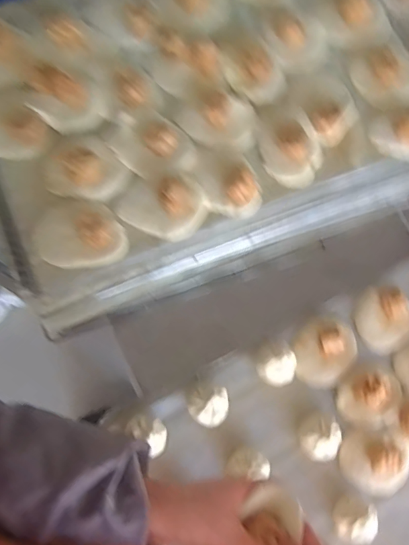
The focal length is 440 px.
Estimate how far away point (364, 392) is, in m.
0.59
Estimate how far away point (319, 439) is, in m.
0.57
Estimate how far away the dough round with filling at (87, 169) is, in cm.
57.2
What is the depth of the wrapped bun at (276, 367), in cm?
60.1
